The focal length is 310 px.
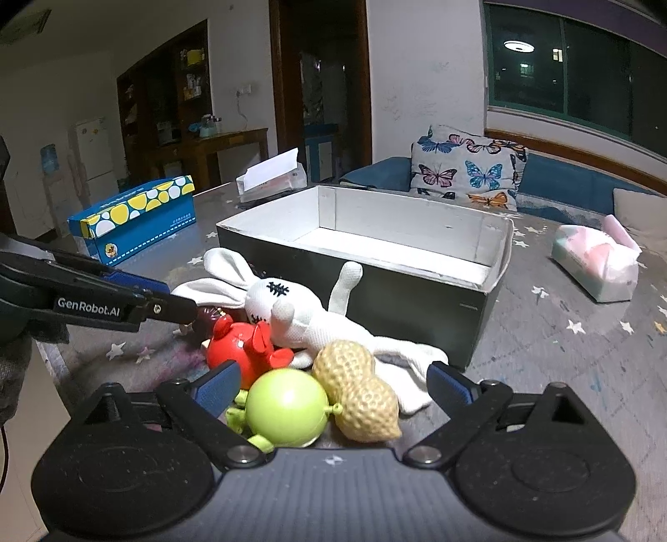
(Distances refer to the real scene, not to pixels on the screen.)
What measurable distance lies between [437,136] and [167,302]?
1816 millimetres

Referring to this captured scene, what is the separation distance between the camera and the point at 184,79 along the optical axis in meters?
2.595

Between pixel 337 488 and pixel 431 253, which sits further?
pixel 431 253

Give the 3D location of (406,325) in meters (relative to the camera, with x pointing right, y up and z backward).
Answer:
(0.054, -0.027, -0.223)

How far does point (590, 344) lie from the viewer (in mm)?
218

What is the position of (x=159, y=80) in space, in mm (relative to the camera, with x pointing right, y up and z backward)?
(-2314, 2763, -2933)

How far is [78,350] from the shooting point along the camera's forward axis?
24.4 centimetres

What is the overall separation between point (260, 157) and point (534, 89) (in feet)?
8.067

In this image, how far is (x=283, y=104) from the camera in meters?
2.228

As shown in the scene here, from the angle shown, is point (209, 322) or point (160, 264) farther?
point (160, 264)

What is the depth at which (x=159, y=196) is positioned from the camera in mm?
463

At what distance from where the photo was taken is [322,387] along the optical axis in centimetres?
17.5

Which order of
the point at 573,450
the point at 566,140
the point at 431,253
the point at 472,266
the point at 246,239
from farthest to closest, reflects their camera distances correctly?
the point at 566,140
the point at 431,253
the point at 472,266
the point at 246,239
the point at 573,450

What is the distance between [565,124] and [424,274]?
8.252 feet

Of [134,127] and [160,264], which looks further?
[134,127]

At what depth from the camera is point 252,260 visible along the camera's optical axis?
29.0 centimetres

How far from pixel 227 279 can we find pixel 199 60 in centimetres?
340.8

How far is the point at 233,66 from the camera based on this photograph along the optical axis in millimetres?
2188

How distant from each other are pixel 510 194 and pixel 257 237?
1561 millimetres

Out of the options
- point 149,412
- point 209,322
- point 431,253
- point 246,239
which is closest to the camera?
point 149,412

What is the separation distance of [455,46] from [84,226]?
2128mm

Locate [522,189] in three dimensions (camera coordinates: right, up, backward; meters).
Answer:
(1.113, 0.583, -1.516)

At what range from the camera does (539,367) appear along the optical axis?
0.208 metres
